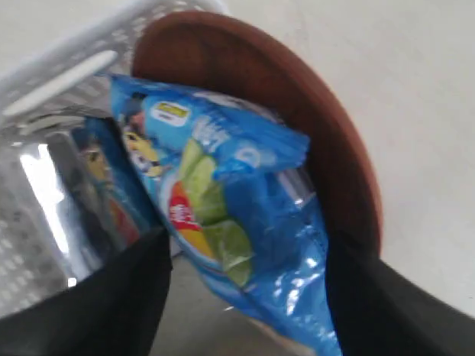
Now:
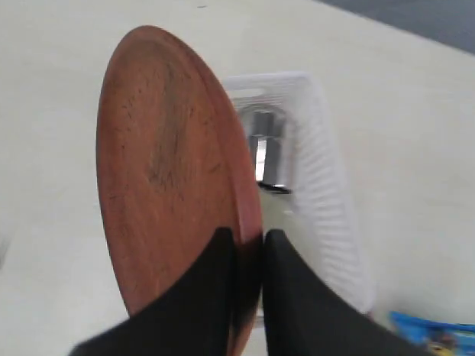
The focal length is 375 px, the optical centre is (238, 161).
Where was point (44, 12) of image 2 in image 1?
out of view
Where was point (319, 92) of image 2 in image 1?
out of view
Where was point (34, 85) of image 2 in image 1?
out of view
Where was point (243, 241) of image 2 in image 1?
moved
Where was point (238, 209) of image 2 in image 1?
moved
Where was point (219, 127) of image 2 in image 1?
moved
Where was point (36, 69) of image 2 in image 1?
out of view
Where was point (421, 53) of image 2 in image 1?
out of view
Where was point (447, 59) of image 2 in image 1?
out of view
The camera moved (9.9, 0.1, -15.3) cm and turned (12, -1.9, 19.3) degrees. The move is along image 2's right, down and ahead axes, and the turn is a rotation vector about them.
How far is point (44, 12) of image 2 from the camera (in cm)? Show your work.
Match in image 1: out of view, so can't triangulate
Depth by eye ~ 42.0 cm
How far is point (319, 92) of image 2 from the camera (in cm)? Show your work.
Match in image 1: out of view, so can't triangulate
Depth by eye ~ 44.1 cm
